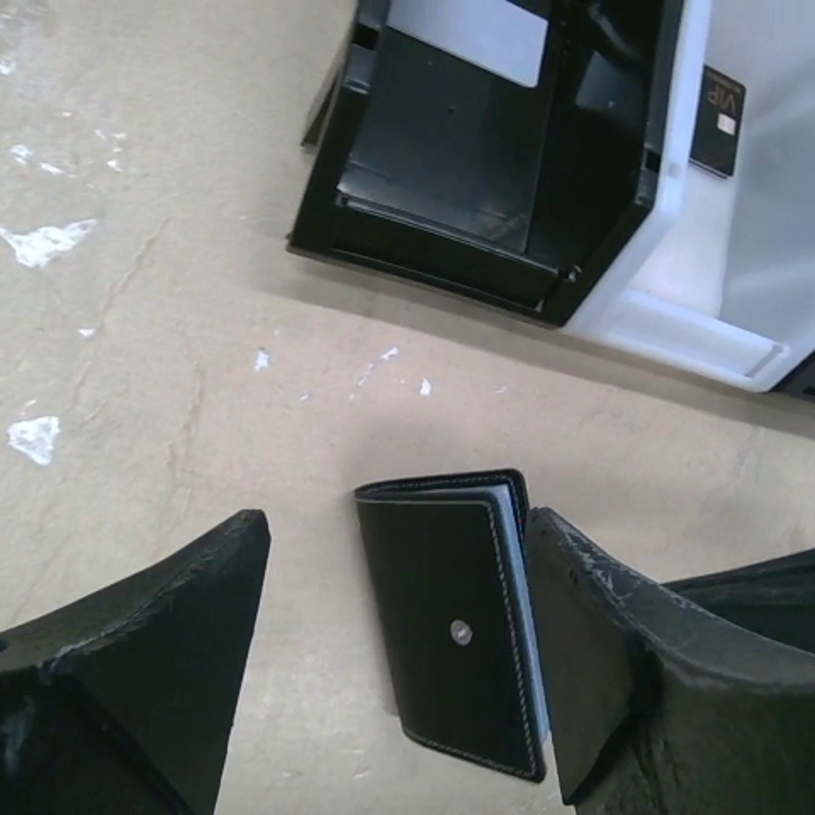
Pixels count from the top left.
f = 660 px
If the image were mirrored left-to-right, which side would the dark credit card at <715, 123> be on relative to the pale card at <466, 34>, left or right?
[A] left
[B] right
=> A
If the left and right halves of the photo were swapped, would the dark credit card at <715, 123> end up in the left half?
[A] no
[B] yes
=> B
